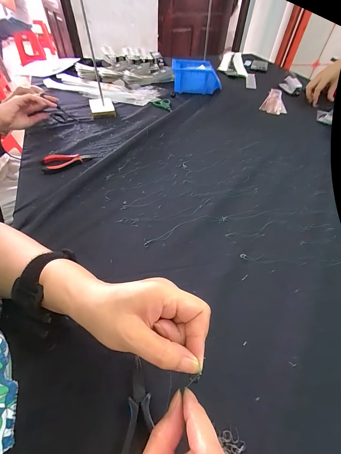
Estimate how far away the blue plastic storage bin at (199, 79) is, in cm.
77.3
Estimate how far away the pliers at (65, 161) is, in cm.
47.8
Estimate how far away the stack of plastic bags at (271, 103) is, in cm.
76.5
